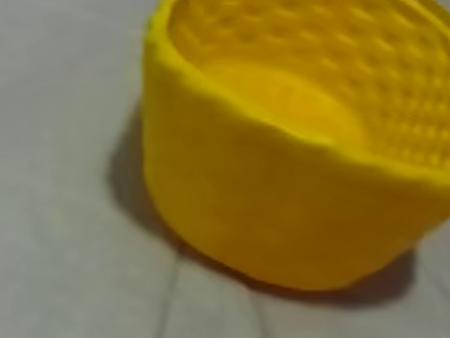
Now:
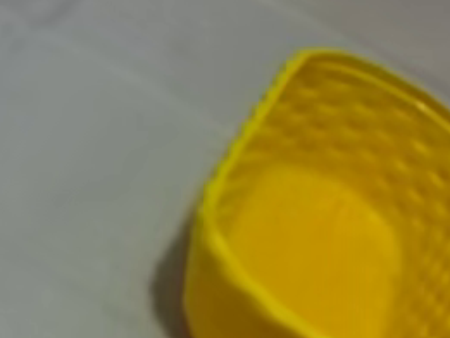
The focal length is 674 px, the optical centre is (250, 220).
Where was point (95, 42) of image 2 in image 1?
out of view
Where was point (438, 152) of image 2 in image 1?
[379, 14]
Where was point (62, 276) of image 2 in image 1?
[9, 177]
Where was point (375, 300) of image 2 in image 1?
hidden
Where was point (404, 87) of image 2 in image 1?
out of view
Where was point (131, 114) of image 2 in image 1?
[59, 32]
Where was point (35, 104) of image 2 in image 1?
out of view
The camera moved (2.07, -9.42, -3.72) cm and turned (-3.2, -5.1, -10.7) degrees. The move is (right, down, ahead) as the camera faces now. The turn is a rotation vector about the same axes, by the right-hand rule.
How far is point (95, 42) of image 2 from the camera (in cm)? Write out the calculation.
Match in image 1: out of view, so can't triangulate
Depth ~ 49.2 cm
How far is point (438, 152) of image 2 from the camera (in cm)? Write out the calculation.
Match in image 1: (379, 14)
Lens distortion: too large to triangulate
Depth ~ 45.3 cm
